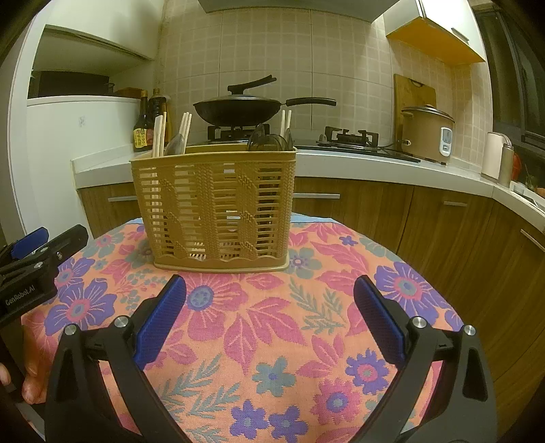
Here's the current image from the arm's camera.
Locate a stove and estimate the distance from the camera (cm).
Answer:
column 233, row 134, 68.7 centimeters
Camera distance of the surface at column 290, row 350? Answer in cm.
Answer:
16.0 centimeters.
The surface at column 205, row 332 closer than the surface at column 165, row 181? True or false?
Answer:
True.
The tan slatted utensil basket at column 214, row 211 to the surface at column 104, row 249, how far? Answer in cm.
Answer:
24.0 centimeters.
The surface at column 309, row 244 and the floral tablecloth at column 279, row 324: which is further from the camera?
Answer:
The surface at column 309, row 244.
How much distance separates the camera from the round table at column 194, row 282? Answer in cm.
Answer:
This photo doesn't show any round table.
